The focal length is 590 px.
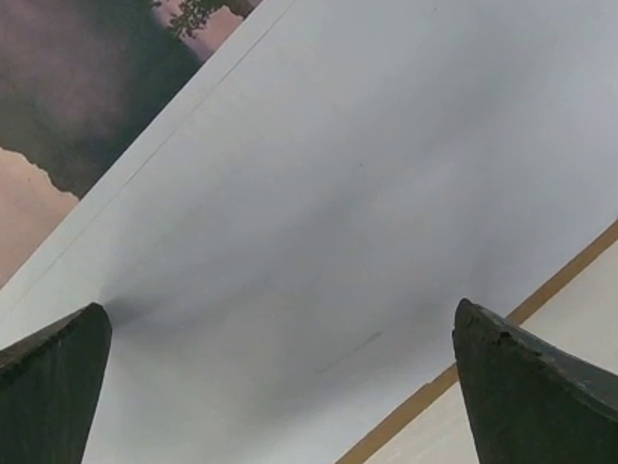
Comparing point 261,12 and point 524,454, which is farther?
point 261,12

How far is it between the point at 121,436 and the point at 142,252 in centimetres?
5.5

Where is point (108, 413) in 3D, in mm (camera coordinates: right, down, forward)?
(-55, 50, 157)

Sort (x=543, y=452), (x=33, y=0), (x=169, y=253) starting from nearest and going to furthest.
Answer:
(x=543, y=452)
(x=33, y=0)
(x=169, y=253)

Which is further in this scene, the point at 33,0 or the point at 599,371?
the point at 33,0

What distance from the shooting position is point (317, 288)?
15.2 centimetres

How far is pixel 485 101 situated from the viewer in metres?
0.142

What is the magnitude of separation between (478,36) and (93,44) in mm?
88

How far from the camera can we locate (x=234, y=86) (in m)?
0.135

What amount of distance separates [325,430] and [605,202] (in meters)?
0.097

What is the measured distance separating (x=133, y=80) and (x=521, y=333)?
0.104 meters

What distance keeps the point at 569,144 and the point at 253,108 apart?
79 mm

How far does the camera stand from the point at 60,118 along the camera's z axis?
13.3 cm

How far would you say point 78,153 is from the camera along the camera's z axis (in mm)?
136

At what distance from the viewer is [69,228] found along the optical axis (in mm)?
141

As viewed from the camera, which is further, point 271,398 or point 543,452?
point 271,398

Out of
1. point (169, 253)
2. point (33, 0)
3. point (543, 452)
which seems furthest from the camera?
point (169, 253)

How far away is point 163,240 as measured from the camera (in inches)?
5.68

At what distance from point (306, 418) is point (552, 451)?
82mm

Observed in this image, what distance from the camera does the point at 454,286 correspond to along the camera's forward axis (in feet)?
0.512

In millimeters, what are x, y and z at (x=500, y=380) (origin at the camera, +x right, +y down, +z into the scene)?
(39, 31, 120)

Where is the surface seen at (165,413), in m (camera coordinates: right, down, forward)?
(-0.039, 0.050, 0.159)

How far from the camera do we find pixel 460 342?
0.152 meters
